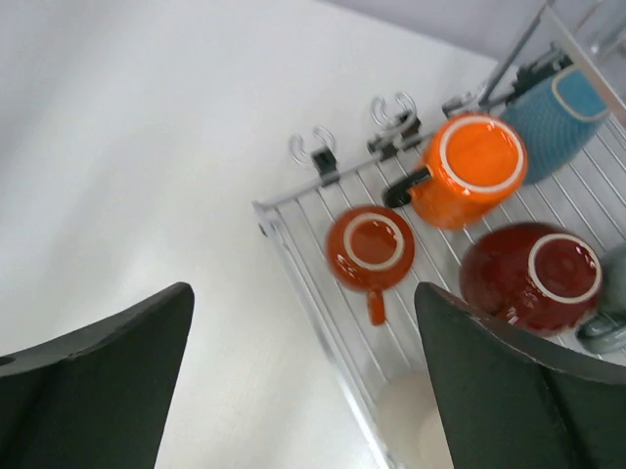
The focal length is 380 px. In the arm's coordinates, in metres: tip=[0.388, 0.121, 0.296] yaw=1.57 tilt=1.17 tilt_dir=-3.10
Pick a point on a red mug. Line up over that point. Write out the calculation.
Red mug: pixel (531, 274)
Where the gripper would land: (325, 330)
Gap right in the picture ~ 0.167 m
Gap up in the picture ~ 0.037 m
Picture right, in the arm's axes = (cos(yaw), sin(yaw)) = (cos(1.57), sin(1.57)) = (0.001, 1.000)
Picture up, in the arm's axes = (-sin(yaw), cos(yaw)) = (-1.000, 0.001)
Move = gap right * picture right + gap up * picture up = 0.167 * (0.001, 1.000) + 0.037 * (-1.000, 0.001) = (-0.037, 0.167) m
Goal = tip + move = (0.388, 0.121) + (-0.037, 0.167) = (0.351, 0.288) m
Distance to move = sqrt((-0.037)**2 + 0.167**2) = 0.171 m
Lined up before the move (within 0.02 m)? 0.171 >= 0.02, so no
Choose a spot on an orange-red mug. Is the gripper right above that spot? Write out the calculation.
Orange-red mug: pixel (474, 165)
Where the gripper would land: (325, 330)
Gap right in the picture ~ 0.130 m
Gap up in the picture ~ 0.128 m
Picture right, in the arm's axes = (cos(yaw), sin(yaw)) = (cos(1.57), sin(1.57)) = (0.001, 1.000)
Picture up, in the arm's axes = (-sin(yaw), cos(yaw)) = (-1.000, 0.001)
Move = gap right * picture right + gap up * picture up = 0.130 * (0.001, 1.000) + 0.128 * (-1.000, 0.001) = (-0.128, 0.130) m
Goal = tip + move = (0.388, 0.121) + (-0.128, 0.130) = (0.260, 0.251) m
Distance to move = sqrt((-0.128)**2 + 0.130**2) = 0.182 m
Lined up (within 0.02 m)? 0.182 >= 0.02, so no
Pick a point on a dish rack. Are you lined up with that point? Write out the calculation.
Dish rack: pixel (581, 197)
Where the gripper would land: (325, 330)
Gap right in the picture ~ 0.290 m
Gap up in the picture ~ 0.145 m
Picture right, in the arm's axes = (cos(yaw), sin(yaw)) = (cos(1.57), sin(1.57)) = (0.001, 1.000)
Picture up, in the arm's axes = (-sin(yaw), cos(yaw)) = (-1.000, 0.001)
Move = gap right * picture right + gap up * picture up = 0.290 * (0.001, 1.000) + 0.145 * (-1.000, 0.001) = (-0.145, 0.290) m
Goal = tip + move = (0.388, 0.121) + (-0.145, 0.290) = (0.243, 0.411) m
Distance to move = sqrt((-0.145)**2 + 0.290**2) = 0.324 m
Lined up (within 0.02 m)? 0.324 >= 0.02, so no
